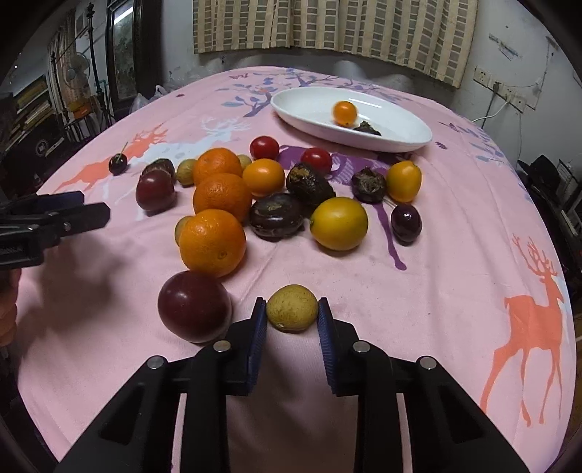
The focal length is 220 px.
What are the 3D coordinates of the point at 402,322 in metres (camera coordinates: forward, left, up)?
(0.127, -0.071, -0.048)

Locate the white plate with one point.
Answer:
(407, 140)

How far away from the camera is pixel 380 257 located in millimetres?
159

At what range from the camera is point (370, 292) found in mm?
141

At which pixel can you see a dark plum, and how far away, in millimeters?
[194,306], 97 millimeters

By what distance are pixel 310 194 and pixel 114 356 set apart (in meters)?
0.180

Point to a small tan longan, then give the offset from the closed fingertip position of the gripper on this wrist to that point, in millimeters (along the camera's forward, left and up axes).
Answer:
[292,307], offset (-19, 1, 6)

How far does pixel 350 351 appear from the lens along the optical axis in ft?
0.241

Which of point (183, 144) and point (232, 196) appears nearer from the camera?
point (232, 196)

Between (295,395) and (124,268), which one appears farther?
(124,268)

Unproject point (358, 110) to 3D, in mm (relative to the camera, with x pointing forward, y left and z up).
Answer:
(348, -124, 257)

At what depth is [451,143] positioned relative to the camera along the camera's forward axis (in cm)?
32.3

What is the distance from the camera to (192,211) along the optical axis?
181mm

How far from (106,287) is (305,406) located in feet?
0.539

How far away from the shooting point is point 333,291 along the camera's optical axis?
141 mm

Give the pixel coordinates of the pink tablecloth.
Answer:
(455,277)

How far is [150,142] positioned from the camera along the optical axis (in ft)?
0.877

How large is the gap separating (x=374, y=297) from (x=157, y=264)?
6.11 inches

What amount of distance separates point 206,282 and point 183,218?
68 mm

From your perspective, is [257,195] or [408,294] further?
[257,195]

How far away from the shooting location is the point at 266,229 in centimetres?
15.4
